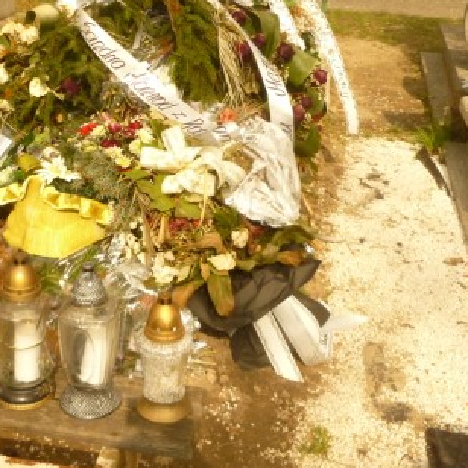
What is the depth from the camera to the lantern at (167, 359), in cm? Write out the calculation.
Edges: (164, 294), (164, 424)
Physical size across the line of sight ≈ 23.9 cm
Apparent size = 424 - 294 = 130 px
Focal length ≈ 790 px
Depth = focal length * physical size / apparent size = 790 * 23.9 / 130 = 145.2 cm
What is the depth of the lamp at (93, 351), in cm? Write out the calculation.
Edges: (89, 263), (87, 420)
Physical size across the line of sight ≈ 28.9 cm
Apparent size = sqrt((89 - 87)^2 + (420 - 263)^2) = 157 px
Depth = focal length * physical size / apparent size = 790 * 28.9 / 157 = 145.4 cm
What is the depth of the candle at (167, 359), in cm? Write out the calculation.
Edges: (165, 294), (164, 424)
Physical size across the line of sight ≈ 23.8 cm
Apparent size = sqrt((165 - 164)^2 + (424 - 294)^2) = 130 px
Depth = focal length * physical size / apparent size = 790 * 23.8 / 130 = 144.6 cm
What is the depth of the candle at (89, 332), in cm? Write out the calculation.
Edges: (89, 263), (88, 420)
Physical size across the line of sight ≈ 28.9 cm
Apparent size = sqrt((89 - 88)^2 + (420 - 263)^2) = 157 px
Depth = focal length * physical size / apparent size = 790 * 28.9 / 157 = 145.4 cm
